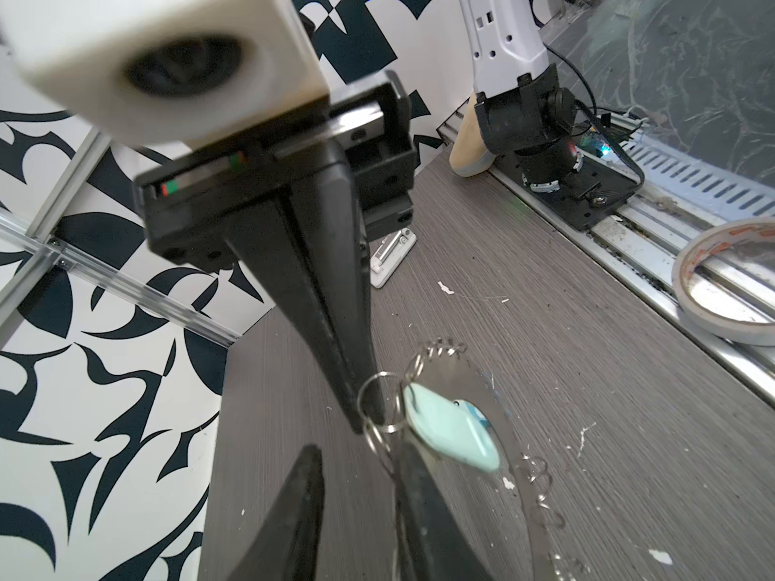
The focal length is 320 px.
Q1. Suppose the image is mirrored across its horizontal midline. Is the tape roll near (714, 236) then left or right of centre?
A1. Right

Q2. If this photo were mirrored top-to-bottom, would the pale green key near (443, 424) appear on the left or right of the tape roll near (714, 236)?
A2. Left

Q3. Reading the image line by line, starting at the top like a page of text, which of the tape roll near (714, 236) or the pale green key near (443, 424) comes earlier?
A3. The tape roll

Q4. With image rows numbered from the top starting at zero, is the row number of the pale green key near (443, 424) larger than that of the tape roll near (714, 236)?
A4. Yes

